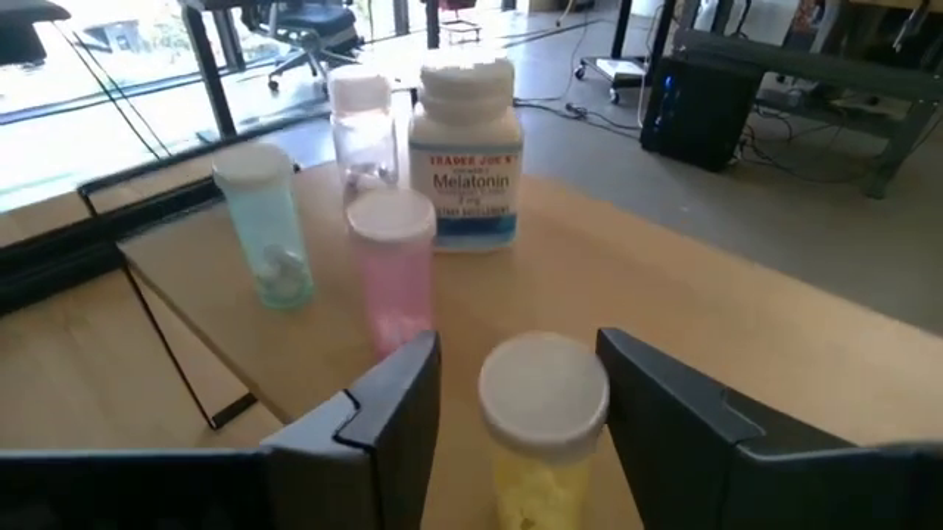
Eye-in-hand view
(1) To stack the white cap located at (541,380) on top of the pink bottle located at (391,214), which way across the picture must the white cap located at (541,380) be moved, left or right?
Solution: Left.
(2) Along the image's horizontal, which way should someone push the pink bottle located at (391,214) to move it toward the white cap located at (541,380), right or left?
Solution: Right.
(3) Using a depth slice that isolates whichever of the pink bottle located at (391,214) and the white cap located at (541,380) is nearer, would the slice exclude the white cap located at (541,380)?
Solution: No.
